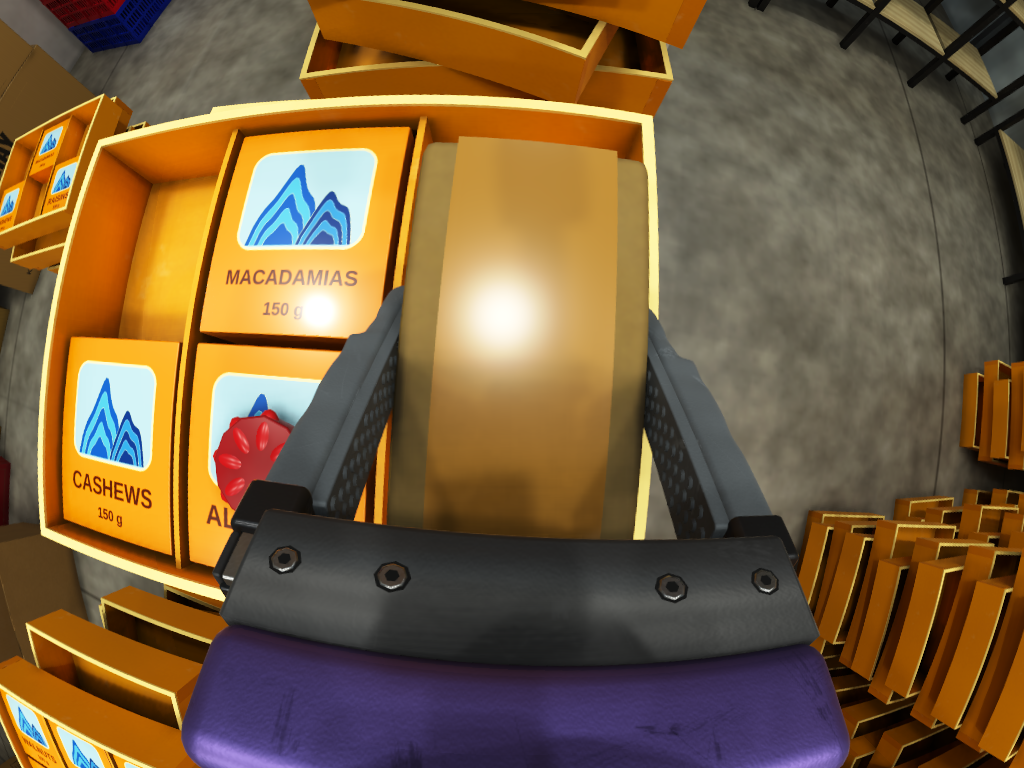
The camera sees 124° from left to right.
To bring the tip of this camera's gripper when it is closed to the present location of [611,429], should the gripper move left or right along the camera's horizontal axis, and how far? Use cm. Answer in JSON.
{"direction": "right", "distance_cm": 2.3}

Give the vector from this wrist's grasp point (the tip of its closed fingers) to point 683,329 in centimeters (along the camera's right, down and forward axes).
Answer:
(46.2, -12.3, 105.4)

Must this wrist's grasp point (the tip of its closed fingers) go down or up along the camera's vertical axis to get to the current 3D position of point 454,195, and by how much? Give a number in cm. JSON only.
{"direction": "up", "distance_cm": 2.9}

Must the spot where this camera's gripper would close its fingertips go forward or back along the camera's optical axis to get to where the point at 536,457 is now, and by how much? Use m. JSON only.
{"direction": "back", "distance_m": 0.043}

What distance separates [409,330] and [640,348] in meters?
0.063

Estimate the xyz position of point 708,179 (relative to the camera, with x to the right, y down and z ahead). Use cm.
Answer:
(59.7, -62.2, 126.0)

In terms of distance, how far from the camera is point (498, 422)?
0.405 ft

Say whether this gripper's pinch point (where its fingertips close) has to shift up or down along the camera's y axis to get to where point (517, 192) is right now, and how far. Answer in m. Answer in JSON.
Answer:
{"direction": "up", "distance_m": 0.030}

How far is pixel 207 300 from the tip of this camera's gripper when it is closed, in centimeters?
19.0

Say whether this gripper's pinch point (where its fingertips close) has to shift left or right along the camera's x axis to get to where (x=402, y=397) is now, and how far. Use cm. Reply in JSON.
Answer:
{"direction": "left", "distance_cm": 3.3}

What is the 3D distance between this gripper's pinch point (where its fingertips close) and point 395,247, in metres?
0.116

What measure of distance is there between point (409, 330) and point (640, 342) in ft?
0.207

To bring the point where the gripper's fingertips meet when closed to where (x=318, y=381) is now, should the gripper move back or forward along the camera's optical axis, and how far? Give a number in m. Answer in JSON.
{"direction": "forward", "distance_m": 0.062}

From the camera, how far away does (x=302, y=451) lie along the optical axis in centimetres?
8.7

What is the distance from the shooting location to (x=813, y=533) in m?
1.097

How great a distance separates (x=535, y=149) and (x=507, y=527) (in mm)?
108

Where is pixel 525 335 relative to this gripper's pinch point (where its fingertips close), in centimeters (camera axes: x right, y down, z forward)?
(0.0, 1.2, -4.1)

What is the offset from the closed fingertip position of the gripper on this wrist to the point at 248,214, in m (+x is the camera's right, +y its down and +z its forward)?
(-0.157, -0.074, 0.067)

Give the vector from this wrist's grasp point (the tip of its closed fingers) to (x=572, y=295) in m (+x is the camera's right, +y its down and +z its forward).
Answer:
(0.013, 0.000, -0.040)

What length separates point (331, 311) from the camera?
0.231 metres
